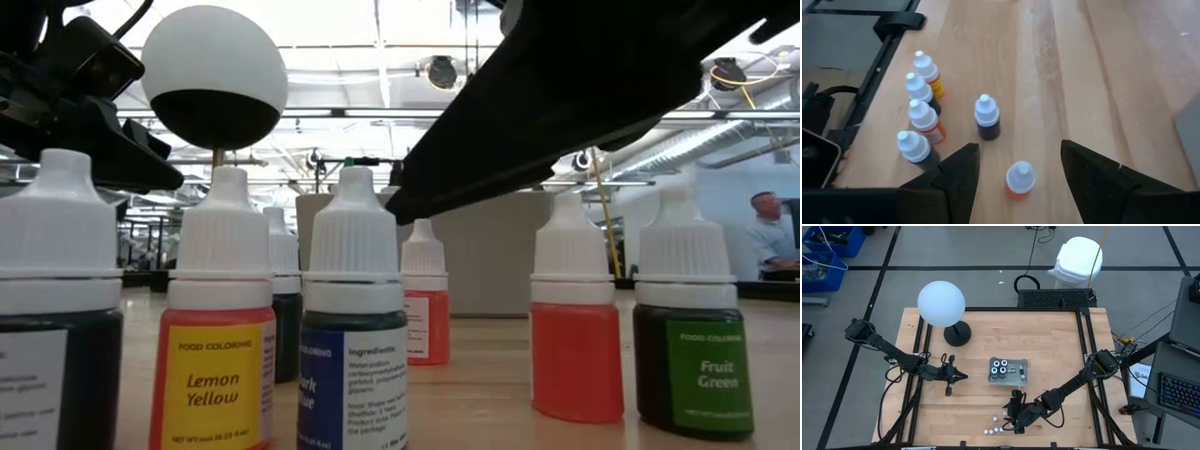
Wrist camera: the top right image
Only counting the approach direction, the little food coloring bottles @ (920, 121) is forward of the fingertip plane by 1.3 inches.
Measured against the claw, the little food coloring bottles @ (920, 121) lies left.
